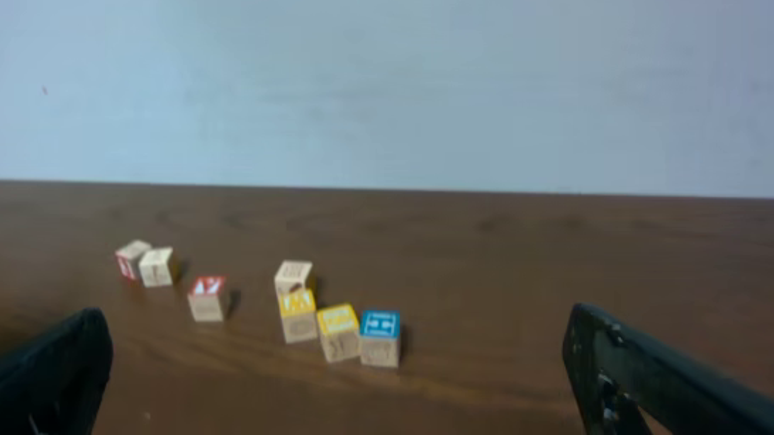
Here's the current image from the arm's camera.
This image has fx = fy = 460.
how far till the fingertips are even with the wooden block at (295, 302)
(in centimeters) 24.4 cm
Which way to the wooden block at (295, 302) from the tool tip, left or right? left
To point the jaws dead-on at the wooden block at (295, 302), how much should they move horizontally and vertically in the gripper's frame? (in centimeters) left 2.9 cm / down 19.0 cm
